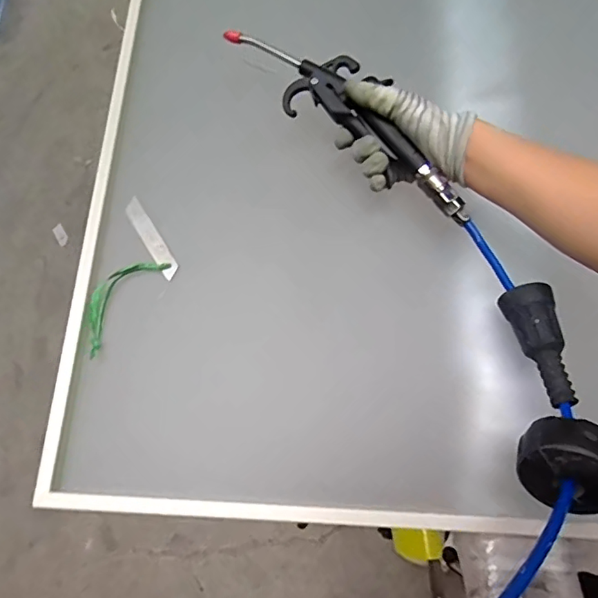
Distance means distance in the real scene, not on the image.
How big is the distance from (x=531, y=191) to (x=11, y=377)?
1.38 metres

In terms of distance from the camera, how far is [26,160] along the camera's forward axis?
162.7 centimetres

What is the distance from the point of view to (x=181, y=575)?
3.995 feet

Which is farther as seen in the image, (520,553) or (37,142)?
(37,142)

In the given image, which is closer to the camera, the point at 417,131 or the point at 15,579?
the point at 417,131

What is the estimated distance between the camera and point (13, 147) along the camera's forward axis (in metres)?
1.64

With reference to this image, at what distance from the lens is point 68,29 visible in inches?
70.31

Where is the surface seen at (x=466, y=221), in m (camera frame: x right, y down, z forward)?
(0.156, -0.072, 0.474)

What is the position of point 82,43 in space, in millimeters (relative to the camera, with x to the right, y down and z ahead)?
(-734, -868, 1721)

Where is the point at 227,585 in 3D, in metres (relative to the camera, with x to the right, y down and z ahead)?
(-0.173, 0.689, 1.219)

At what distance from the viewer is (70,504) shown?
0.44m

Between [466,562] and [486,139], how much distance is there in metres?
0.39

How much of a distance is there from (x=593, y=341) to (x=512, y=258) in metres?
0.11

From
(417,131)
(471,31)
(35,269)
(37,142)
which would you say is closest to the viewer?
(417,131)

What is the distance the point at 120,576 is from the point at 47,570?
178 millimetres

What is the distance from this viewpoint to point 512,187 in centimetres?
43.6

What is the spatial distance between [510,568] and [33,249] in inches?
58.71

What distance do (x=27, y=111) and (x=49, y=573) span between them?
4.583 ft

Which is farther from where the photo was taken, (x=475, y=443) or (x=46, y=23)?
(x=46, y=23)

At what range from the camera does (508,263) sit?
1.757 feet

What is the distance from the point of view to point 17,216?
1566mm

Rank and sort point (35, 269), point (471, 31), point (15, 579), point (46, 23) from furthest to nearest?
point (46, 23), point (35, 269), point (15, 579), point (471, 31)

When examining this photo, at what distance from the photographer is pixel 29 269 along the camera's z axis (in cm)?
148.4
